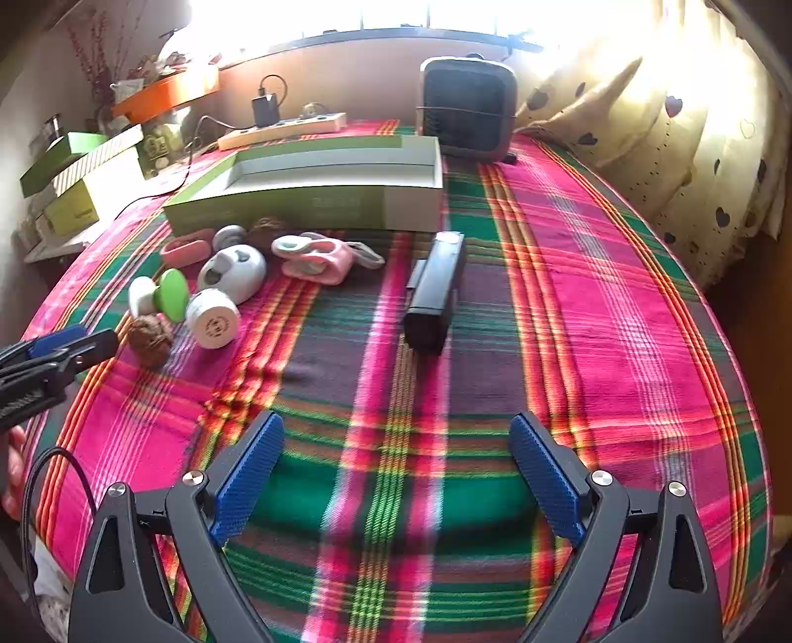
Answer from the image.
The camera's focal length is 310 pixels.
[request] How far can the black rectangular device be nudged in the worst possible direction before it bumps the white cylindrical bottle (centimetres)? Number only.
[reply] 8.3
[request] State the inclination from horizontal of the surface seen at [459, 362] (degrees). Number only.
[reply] 0
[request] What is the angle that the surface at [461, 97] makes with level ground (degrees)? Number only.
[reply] 84
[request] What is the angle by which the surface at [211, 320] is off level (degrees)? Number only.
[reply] 87
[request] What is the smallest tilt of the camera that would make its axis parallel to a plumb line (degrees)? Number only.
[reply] 42
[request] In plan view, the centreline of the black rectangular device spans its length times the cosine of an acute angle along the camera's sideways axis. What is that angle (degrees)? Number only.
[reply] 73
